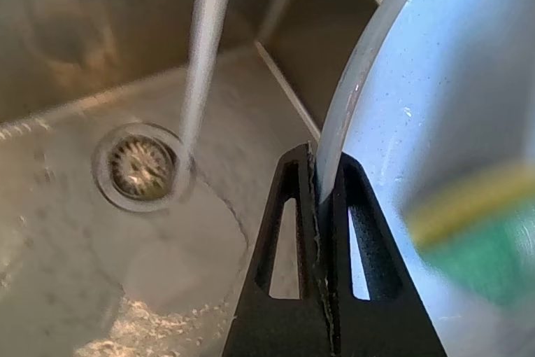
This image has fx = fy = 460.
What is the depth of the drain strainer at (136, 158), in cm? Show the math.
Physical size ≈ 11.5 cm
Edges: (128, 125), (149, 210)
Size in pixels = sqrt((149 - 128)^2 + (210 - 125)^2) = 88 px
Depth = focal length * physical size / size in pixels = 460 * 11.5 / 88 = 60.1 cm
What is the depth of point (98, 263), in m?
0.515
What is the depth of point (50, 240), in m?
0.504
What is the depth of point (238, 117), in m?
0.638
